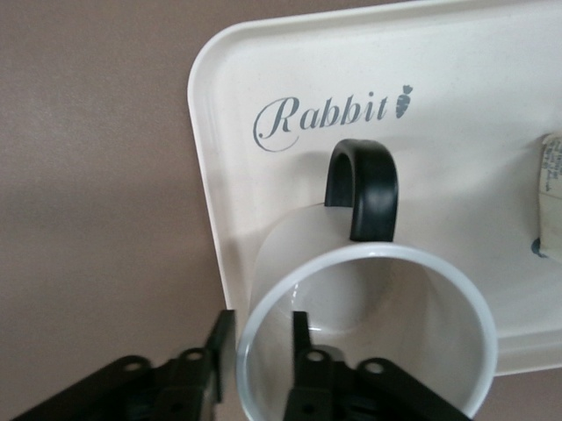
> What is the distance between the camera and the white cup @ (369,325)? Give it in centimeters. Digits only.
20.6
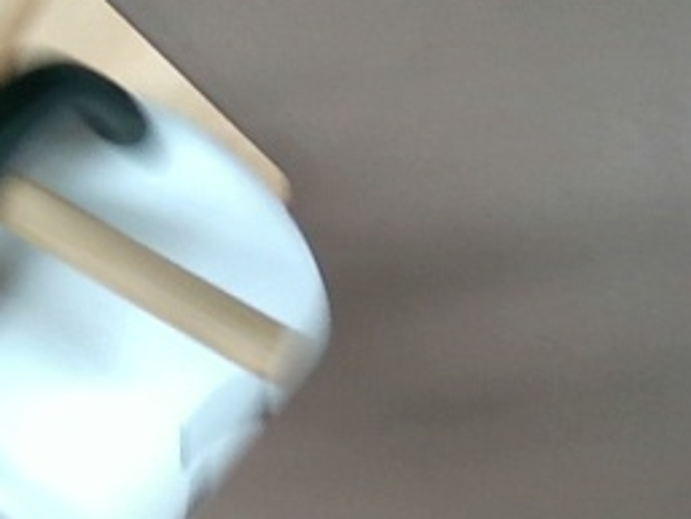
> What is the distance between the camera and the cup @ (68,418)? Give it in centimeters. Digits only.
20.8
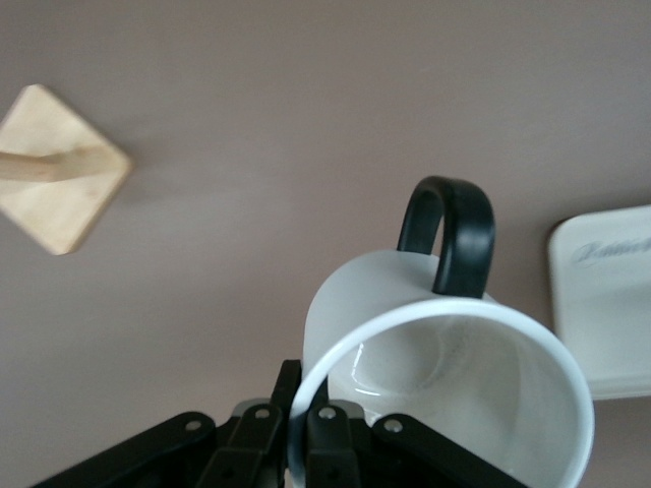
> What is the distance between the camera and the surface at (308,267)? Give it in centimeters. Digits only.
49.3
